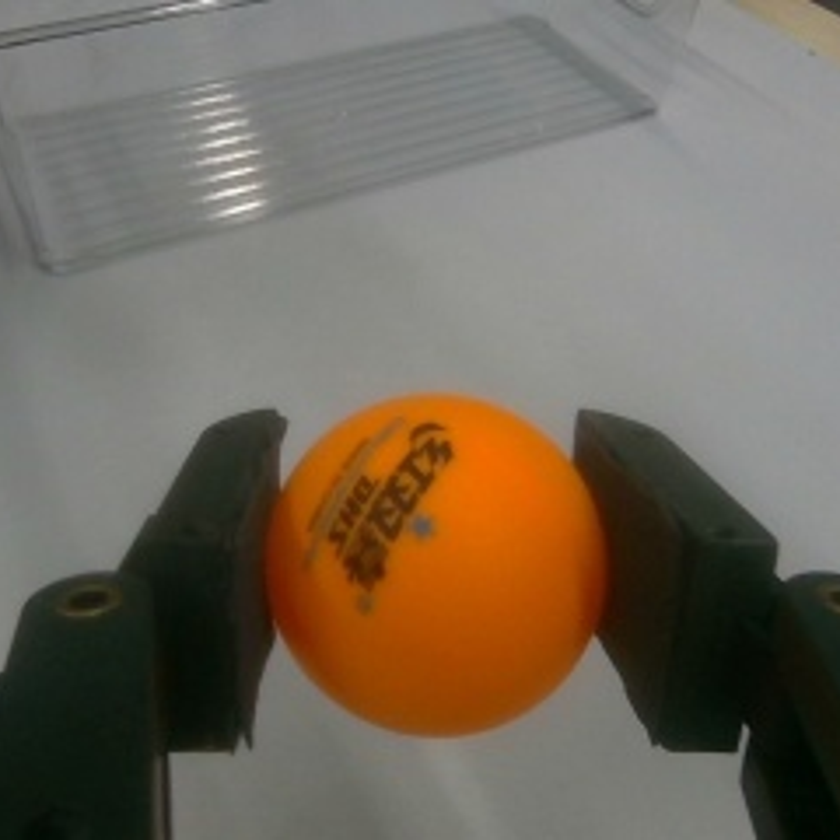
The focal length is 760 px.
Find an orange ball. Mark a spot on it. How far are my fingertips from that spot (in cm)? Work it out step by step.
Where the fingertips would meet: at (419, 464), depth ≈ 11.2 cm
Orange ball: at (435, 533), depth ≈ 7.4 cm
Forward = object depth − fingertip depth = 7.4 − 11.2 = -3.8 cm
Right of the fingertips ≈ -0.1 cm
Down from the fingertips ≈ 0.5 cm
Straight-line distance = √(forward² + right² + down²) = √((-3.8)² + (-0.1)² + 0.5²) = 3.8 cm
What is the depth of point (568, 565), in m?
0.078
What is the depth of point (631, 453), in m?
0.084
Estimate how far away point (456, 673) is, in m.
0.074
